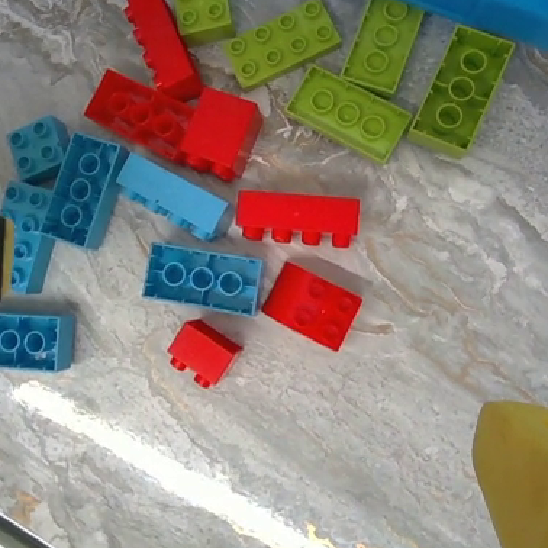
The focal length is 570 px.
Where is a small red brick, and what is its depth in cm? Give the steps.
Location: (202, 351)
Edges: (176, 335), (227, 371)
Size in the image = √((227 − 176)² + (371 − 335)²) = 62 px
True size ≈ 3.3 cm
Depth = focal length × true size / size in the image = 570 × 3.3 / 62 = 30.3 cm
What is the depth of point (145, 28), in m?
0.326
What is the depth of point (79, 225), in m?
0.329
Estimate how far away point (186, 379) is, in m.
0.328
